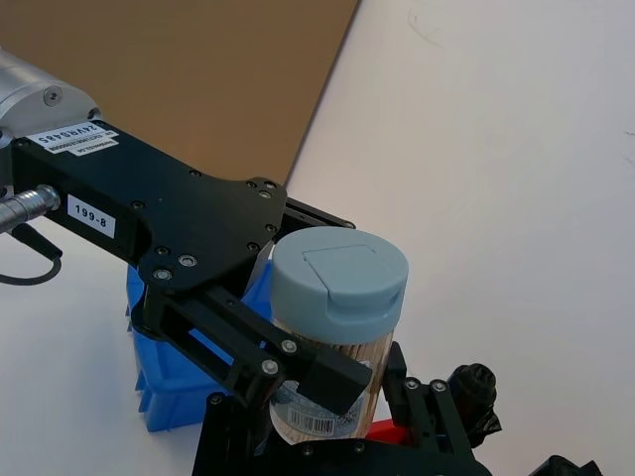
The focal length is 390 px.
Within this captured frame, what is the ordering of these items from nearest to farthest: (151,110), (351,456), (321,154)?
1. (351,456)
2. (151,110)
3. (321,154)

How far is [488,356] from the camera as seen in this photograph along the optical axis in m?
0.448

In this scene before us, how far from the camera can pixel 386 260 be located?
0.135 metres

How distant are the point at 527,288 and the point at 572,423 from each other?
135 mm

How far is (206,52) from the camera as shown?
2.114 ft

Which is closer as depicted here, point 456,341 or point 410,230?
point 456,341

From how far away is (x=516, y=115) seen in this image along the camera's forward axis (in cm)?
44.6

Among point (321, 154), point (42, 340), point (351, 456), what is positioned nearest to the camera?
point (351, 456)

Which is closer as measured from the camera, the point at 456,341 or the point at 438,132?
the point at 456,341

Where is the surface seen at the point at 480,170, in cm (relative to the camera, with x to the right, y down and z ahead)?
(20.3, -8.4, 47.8)

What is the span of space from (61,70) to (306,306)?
26.53 inches

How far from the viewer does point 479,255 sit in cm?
46.9

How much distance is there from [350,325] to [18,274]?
44.7 cm

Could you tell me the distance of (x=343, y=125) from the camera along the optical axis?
716 mm

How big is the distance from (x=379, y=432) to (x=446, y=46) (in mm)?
493

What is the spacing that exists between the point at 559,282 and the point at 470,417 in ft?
0.584

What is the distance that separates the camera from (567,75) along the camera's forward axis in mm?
404

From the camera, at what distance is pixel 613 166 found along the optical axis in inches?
14.28

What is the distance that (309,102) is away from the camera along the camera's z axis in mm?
766

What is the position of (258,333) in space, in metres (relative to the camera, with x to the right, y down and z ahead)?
(-0.016, 0.027, 0.112)

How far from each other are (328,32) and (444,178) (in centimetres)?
37.1

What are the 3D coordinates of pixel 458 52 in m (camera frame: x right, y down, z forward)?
(0.191, -0.250, 0.518)
